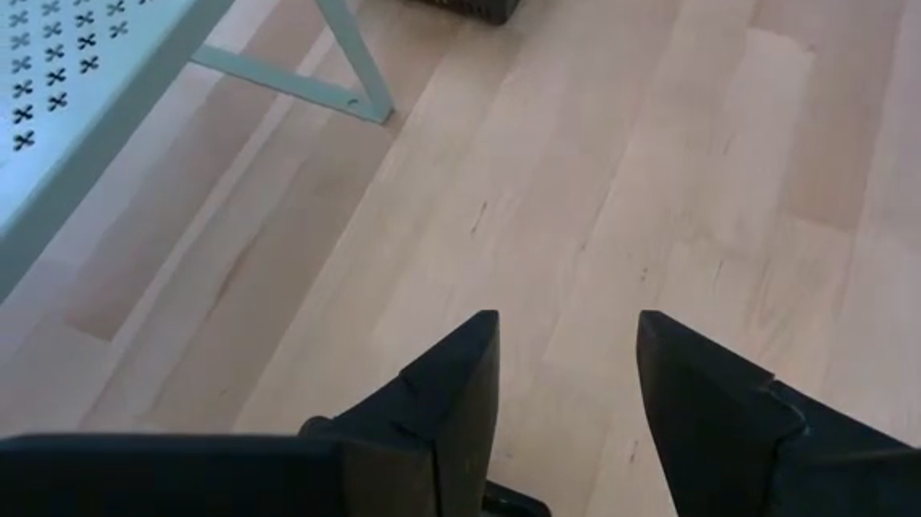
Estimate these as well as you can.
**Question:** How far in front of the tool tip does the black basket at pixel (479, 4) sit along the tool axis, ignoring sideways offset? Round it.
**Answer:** The black basket at pixel (479, 4): 0.29 m.

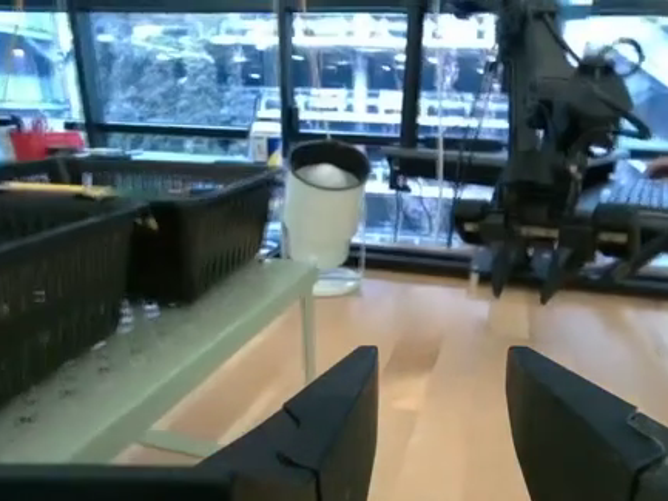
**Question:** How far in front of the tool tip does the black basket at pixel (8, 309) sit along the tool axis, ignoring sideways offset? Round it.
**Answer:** The black basket at pixel (8, 309): 0.04 m.

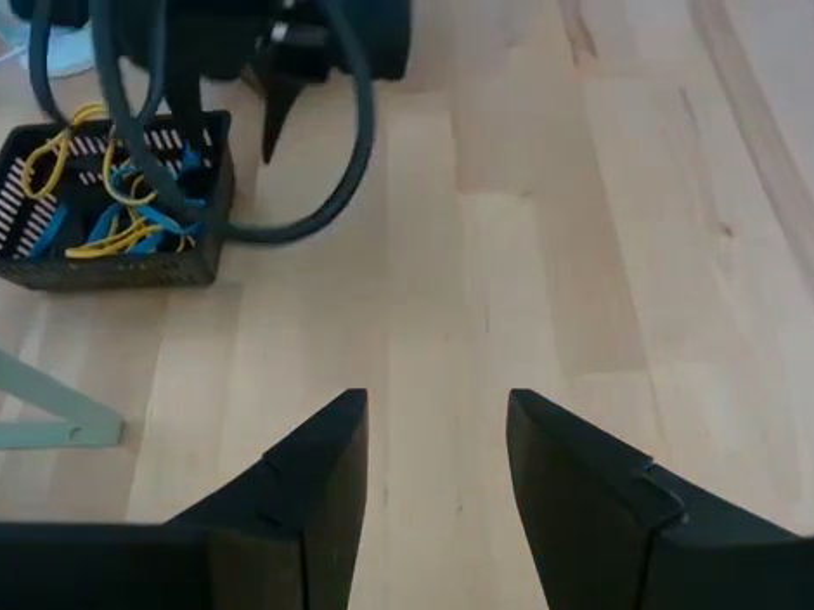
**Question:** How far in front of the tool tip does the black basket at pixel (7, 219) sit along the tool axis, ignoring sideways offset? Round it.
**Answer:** The black basket at pixel (7, 219): 0.26 m.

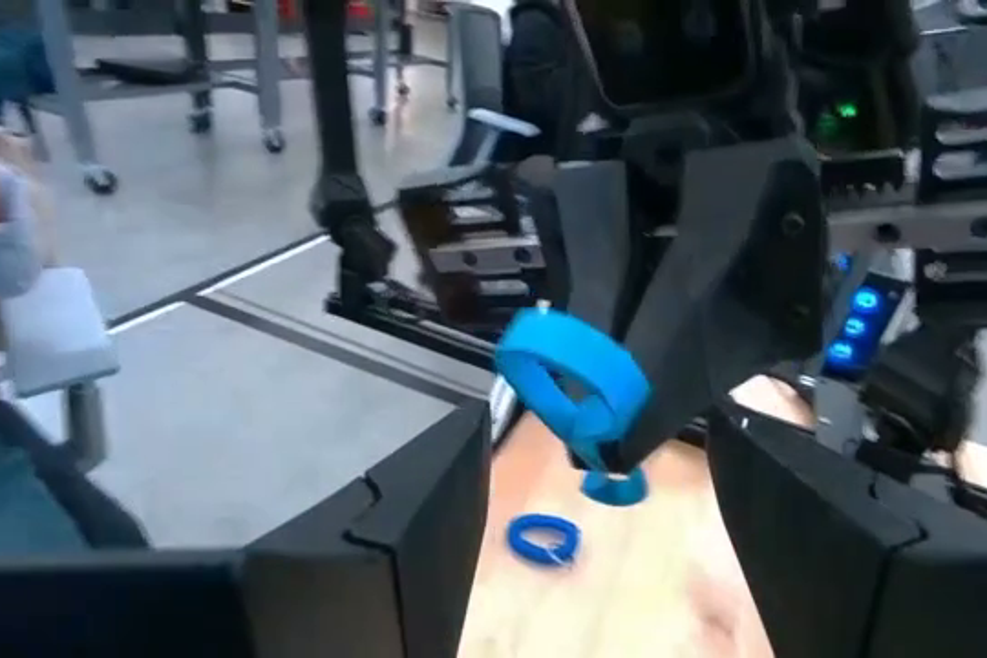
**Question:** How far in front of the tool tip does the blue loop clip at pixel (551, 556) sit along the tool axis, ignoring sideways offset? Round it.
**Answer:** The blue loop clip at pixel (551, 556): 0.28 m.

